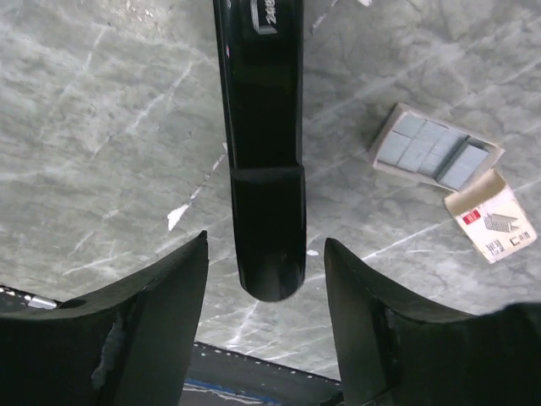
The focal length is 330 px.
fingertip distance (the tan-and-white box @ (492,222)): 5.2 in.
fingertip distance (the black stapler @ (262,144)): 2.0 in.
